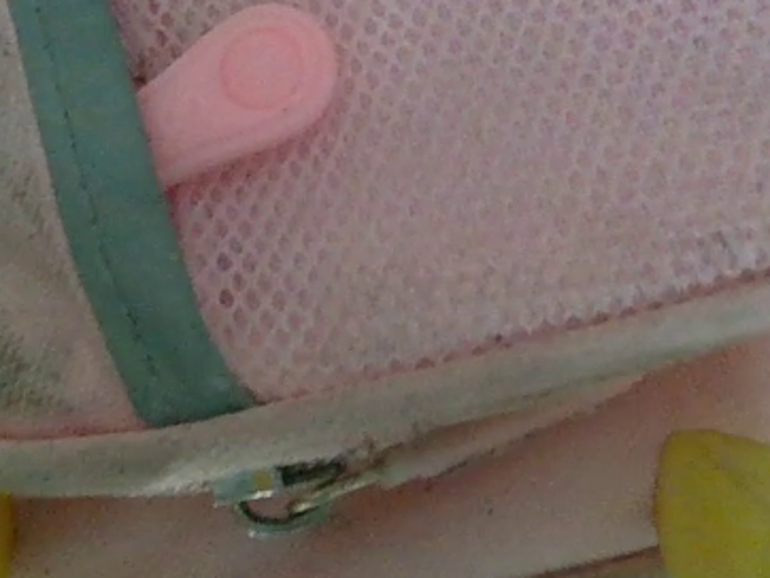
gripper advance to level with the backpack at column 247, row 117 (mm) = 5
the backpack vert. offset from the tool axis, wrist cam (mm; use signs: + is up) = 42
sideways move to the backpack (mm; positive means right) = -9
